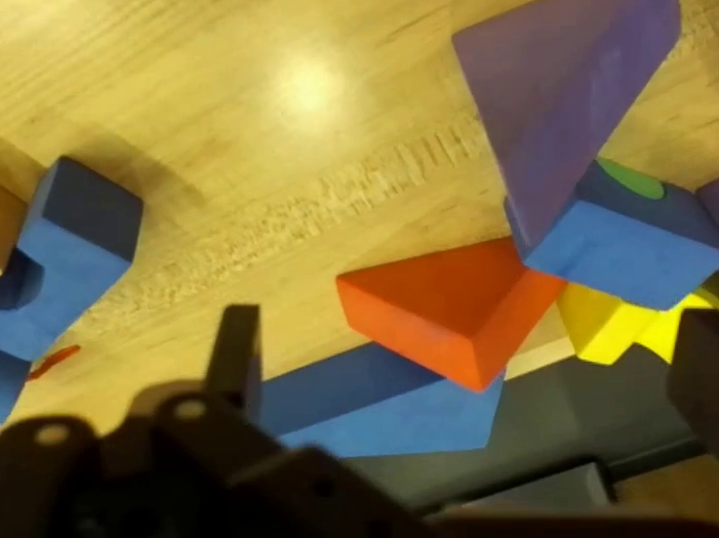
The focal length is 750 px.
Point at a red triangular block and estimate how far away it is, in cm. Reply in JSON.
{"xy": [442, 303], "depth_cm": 31.5}
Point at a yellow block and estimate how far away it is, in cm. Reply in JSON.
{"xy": [606, 322], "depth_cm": 32.1}
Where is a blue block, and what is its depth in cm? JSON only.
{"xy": [628, 235], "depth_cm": 28.3}
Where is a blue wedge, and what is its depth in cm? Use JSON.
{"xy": [392, 414], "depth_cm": 35.6}
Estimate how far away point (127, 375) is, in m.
0.380
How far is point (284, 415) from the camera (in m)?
0.371
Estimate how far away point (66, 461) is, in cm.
9.9
